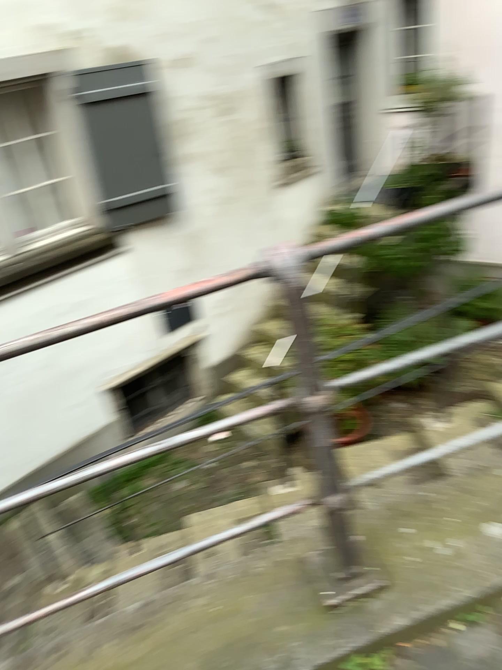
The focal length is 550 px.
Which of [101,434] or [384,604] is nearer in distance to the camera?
[384,604]

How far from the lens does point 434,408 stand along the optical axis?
12.4 feet

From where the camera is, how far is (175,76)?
459cm

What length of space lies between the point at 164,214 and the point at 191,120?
851 millimetres

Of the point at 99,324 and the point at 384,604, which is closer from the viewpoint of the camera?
the point at 99,324

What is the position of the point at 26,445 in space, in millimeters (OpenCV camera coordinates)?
(-1816, 899, 4457)

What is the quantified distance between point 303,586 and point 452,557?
0.41m

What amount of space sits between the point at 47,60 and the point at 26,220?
3.87 feet

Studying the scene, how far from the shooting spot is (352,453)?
143 inches

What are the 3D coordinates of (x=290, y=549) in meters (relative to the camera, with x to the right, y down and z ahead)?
(0.11, 0.64, 1.63)

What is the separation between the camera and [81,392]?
4.77m

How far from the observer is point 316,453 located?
1.27 meters

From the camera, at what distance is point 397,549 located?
1.55 m

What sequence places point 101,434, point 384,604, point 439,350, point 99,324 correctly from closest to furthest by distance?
point 99,324 < point 439,350 < point 384,604 < point 101,434

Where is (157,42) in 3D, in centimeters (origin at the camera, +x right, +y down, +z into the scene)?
(-76, -232, 442)

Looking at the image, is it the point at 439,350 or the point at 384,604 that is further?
the point at 384,604

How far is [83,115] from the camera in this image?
4.13 m

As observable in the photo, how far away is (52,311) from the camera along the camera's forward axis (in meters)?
4.23

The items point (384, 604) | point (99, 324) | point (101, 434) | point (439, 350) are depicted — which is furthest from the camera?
point (101, 434)

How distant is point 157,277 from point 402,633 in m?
3.93

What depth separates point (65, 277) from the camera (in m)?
4.33

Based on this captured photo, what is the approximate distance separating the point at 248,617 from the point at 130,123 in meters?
3.87

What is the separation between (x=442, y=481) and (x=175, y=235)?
12.1ft
